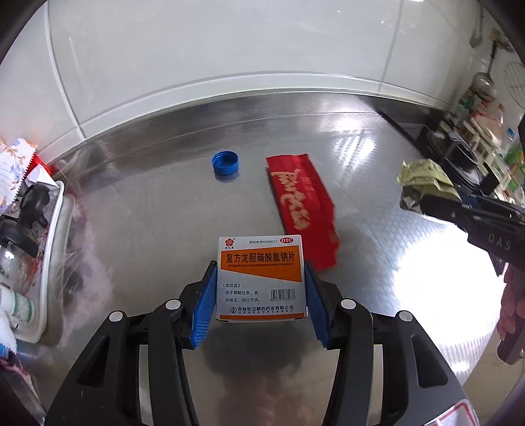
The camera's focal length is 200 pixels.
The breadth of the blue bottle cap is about 3.1 cm.
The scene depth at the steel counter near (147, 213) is 19.6 cm.
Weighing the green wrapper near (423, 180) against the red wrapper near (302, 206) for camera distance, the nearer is the green wrapper.
